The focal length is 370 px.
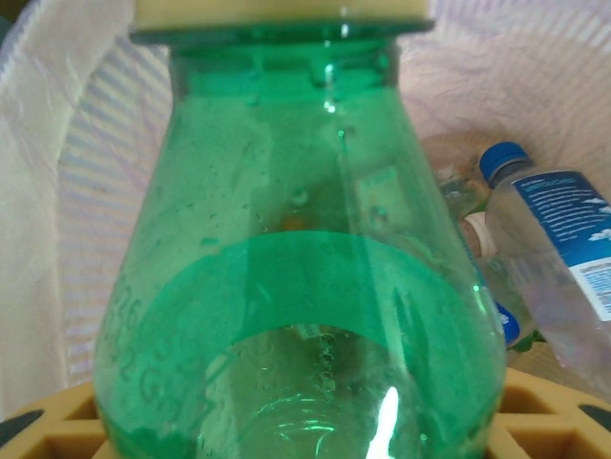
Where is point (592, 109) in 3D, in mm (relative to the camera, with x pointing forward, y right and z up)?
(190, 150, 61)

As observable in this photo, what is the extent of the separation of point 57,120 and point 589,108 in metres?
0.240

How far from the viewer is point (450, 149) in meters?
0.289

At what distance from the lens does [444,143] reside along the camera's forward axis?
28.4 centimetres

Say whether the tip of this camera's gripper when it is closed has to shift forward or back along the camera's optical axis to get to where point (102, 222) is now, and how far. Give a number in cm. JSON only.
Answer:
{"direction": "forward", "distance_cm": 3.9}

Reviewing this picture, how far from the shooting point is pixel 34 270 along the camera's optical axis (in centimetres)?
10.7

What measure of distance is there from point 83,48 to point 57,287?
7.3 cm

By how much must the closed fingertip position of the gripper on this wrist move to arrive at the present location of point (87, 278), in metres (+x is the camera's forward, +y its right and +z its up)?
(0.030, -0.073, 0.017)

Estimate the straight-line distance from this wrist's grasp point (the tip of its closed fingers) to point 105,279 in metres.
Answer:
0.081

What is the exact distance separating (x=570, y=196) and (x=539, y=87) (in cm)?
6.3

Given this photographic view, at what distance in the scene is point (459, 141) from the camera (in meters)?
0.281

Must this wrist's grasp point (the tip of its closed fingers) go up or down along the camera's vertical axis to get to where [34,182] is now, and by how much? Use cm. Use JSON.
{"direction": "up", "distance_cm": 4.8}

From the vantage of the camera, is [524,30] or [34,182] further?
[524,30]

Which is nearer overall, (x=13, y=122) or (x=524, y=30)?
(x=13, y=122)

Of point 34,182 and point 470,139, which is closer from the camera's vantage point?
point 34,182

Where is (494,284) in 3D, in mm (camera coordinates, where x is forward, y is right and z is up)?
(239, 125, -37)

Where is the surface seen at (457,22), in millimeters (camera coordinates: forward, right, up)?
(165, 70, 91)

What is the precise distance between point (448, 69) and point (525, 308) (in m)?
0.148

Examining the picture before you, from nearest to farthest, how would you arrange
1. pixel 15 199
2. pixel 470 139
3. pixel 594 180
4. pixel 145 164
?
pixel 15 199 < pixel 145 164 < pixel 594 180 < pixel 470 139

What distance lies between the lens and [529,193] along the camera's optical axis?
0.208m

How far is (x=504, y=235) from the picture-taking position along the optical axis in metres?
0.227

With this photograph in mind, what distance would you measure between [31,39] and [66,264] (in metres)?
0.066

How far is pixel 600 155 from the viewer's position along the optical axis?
0.655ft

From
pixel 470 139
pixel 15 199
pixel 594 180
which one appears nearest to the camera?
pixel 15 199

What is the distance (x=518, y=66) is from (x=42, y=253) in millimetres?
230

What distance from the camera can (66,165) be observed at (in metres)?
0.118

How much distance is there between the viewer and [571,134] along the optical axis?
21.3 centimetres
